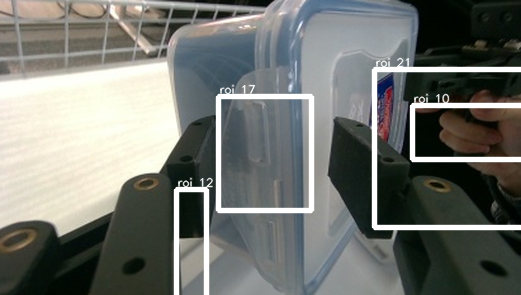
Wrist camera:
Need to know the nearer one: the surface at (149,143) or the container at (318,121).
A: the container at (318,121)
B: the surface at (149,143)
A
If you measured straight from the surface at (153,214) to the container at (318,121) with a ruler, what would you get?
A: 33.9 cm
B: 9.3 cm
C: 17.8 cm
B
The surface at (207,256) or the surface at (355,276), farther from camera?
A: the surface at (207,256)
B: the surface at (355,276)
B
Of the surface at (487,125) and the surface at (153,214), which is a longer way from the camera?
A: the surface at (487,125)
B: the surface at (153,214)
A
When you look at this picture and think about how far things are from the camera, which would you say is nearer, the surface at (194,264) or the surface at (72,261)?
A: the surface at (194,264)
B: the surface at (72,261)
B
